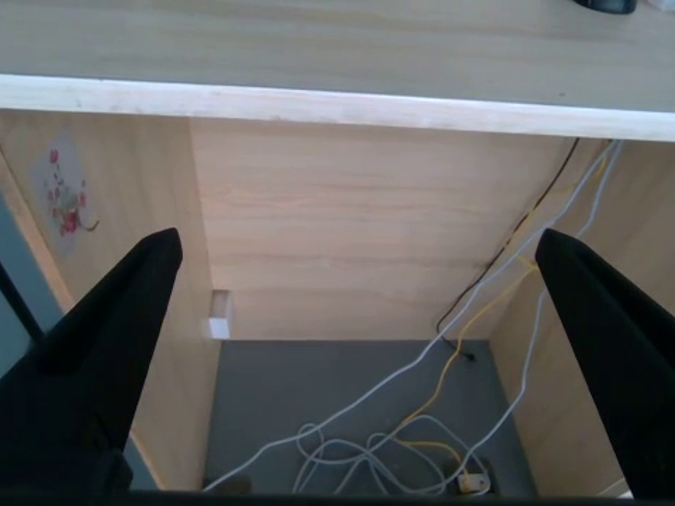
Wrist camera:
the depth at the surface at (301, 80)?

Around 9.2in.

the depth at the surface at (442, 52)?

Around 11.3in.

the depth at the surface at (291, 332)?

Around 47.6in.

the depth at the surface at (387, 453)?

Around 42.1in.

the depth at the surface at (502, 463)?

Around 42.6in.

